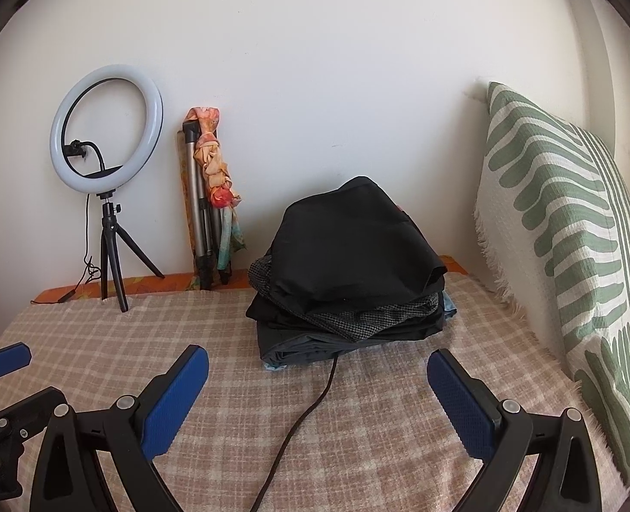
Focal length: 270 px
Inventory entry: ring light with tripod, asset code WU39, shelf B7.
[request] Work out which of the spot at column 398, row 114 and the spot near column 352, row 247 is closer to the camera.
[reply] The spot near column 352, row 247.
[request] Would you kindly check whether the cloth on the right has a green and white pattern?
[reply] Yes, it does.
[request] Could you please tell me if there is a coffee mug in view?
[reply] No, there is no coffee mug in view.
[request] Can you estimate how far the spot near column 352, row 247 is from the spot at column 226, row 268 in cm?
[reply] Roughly 27.0 cm.
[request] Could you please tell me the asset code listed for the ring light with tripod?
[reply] WU39
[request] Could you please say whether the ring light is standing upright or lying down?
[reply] Standing upright
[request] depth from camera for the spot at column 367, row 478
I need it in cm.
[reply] Roughly 17.5 cm.
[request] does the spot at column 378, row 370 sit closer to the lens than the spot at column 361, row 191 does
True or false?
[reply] True.
